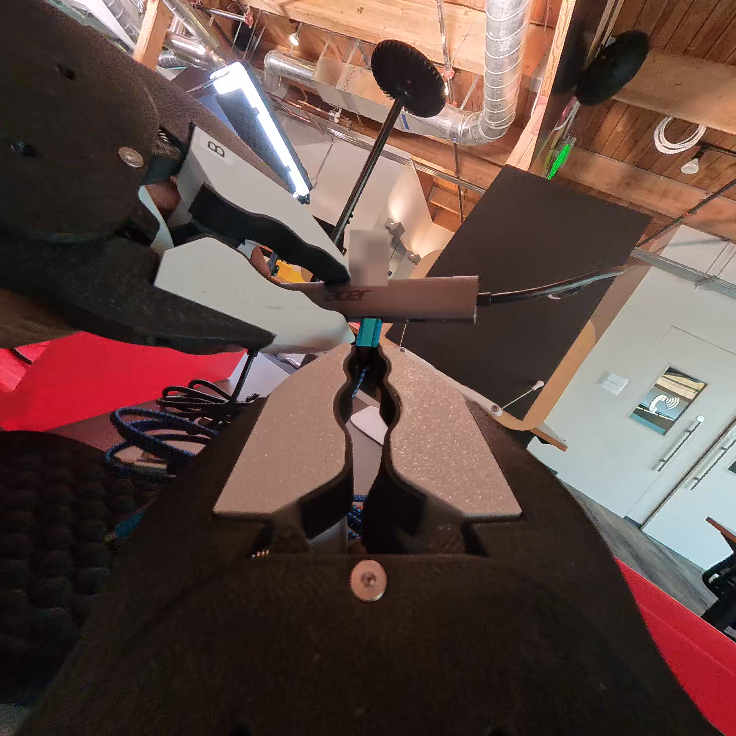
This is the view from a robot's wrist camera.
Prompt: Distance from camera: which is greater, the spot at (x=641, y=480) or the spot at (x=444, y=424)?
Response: The spot at (x=641, y=480).

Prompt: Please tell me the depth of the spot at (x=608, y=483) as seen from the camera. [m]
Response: Approx. 4.117 metres.

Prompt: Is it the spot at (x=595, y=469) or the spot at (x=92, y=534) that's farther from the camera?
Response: The spot at (x=595, y=469).

